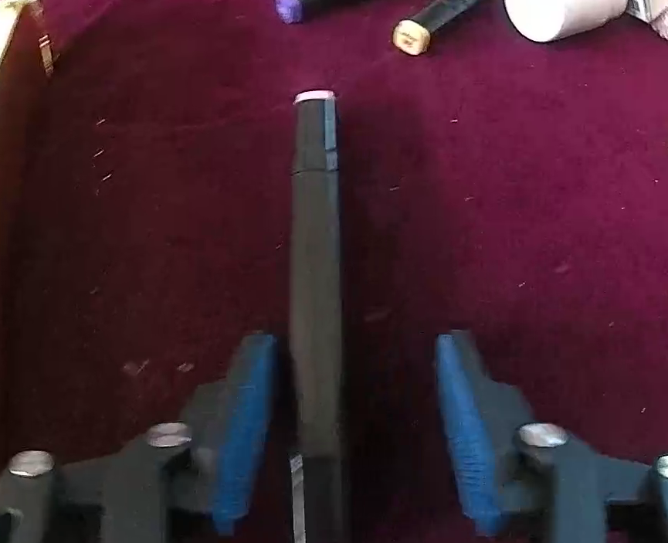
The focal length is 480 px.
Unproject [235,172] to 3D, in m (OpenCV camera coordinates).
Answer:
(-0.033, -0.033, 0.156)

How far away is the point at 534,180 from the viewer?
0.498 feet

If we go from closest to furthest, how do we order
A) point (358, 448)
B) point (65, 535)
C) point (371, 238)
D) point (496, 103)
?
point (65, 535)
point (358, 448)
point (371, 238)
point (496, 103)

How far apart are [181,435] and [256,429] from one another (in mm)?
17

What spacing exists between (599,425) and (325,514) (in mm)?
80

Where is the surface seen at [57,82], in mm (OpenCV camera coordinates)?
(-132, -85, 183)

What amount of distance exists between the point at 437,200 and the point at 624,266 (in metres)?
0.068

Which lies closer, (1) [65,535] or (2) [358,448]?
(1) [65,535]

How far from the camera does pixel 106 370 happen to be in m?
0.127

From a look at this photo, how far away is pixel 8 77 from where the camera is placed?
0.141m

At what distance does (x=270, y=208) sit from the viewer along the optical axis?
0.149 m

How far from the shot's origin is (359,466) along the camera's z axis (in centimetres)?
11.6

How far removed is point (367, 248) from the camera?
0.142 metres

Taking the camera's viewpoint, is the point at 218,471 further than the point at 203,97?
No

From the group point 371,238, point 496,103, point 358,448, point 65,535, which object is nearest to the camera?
point 65,535

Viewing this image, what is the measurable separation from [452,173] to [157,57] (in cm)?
13.8

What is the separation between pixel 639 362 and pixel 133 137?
7.60 inches

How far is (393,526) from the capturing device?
108mm

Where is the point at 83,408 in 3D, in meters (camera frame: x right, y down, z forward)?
(-0.073, 0.042, 0.122)

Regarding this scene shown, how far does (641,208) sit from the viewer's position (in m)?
0.145

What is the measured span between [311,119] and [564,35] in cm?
12.8

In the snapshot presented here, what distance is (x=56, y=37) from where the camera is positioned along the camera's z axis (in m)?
0.201

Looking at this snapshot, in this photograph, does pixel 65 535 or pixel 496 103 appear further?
pixel 496 103
